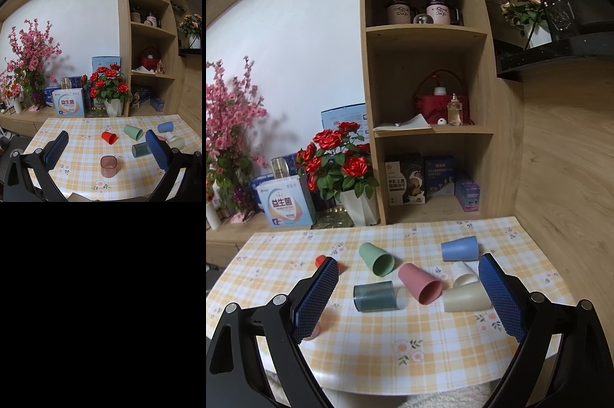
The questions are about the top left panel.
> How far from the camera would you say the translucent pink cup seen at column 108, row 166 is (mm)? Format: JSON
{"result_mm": 295}
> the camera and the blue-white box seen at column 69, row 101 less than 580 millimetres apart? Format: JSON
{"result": false}
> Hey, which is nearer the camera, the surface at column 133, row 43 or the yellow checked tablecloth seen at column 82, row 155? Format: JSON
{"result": "yellow checked tablecloth seen at column 82, row 155"}
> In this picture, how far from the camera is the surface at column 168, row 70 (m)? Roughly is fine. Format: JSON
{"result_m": 0.68}
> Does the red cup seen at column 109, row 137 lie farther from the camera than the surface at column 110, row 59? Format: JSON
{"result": false}
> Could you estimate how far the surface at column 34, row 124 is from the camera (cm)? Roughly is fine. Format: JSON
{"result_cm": 78}
